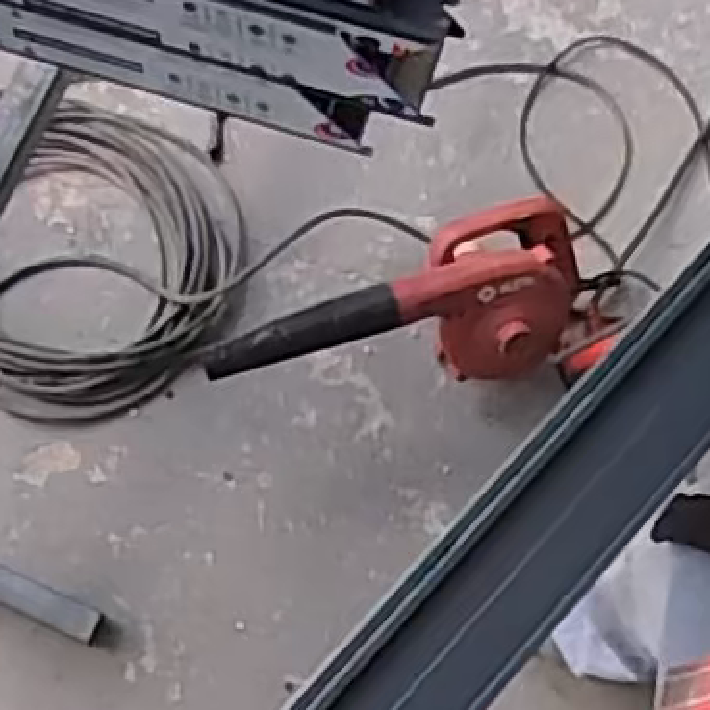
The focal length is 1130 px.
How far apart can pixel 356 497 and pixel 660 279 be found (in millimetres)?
453

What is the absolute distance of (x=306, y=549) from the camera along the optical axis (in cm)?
131.2

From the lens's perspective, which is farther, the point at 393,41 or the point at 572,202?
the point at 572,202

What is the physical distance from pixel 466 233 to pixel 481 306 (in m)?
0.09

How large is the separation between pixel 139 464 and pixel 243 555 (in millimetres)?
162

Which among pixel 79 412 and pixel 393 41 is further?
pixel 79 412

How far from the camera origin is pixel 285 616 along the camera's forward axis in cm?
129.2

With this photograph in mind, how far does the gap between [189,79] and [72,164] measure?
855 mm

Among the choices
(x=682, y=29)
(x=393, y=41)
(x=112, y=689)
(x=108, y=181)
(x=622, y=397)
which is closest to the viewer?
(x=393, y=41)

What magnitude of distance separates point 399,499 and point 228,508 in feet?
0.66

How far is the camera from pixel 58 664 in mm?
1236

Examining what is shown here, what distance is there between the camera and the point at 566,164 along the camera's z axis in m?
1.46

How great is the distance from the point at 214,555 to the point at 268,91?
2.684 feet

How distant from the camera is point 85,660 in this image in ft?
4.08

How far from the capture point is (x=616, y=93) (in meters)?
1.49

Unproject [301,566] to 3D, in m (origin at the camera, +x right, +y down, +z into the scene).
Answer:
(-0.063, 0.248, 1.306)

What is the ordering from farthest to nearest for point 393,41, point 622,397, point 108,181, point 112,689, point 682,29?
point 682,29 → point 108,181 → point 112,689 → point 622,397 → point 393,41

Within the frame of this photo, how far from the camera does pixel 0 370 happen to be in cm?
128.7

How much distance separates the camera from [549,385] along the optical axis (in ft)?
4.43

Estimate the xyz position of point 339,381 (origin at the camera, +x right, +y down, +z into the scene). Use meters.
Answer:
(-0.020, 0.033, 1.361)

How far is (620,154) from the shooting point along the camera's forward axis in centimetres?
147.4

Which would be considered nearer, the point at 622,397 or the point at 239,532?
the point at 622,397

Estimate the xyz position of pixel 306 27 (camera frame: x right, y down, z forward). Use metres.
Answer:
(-0.022, -0.142, 0.504)
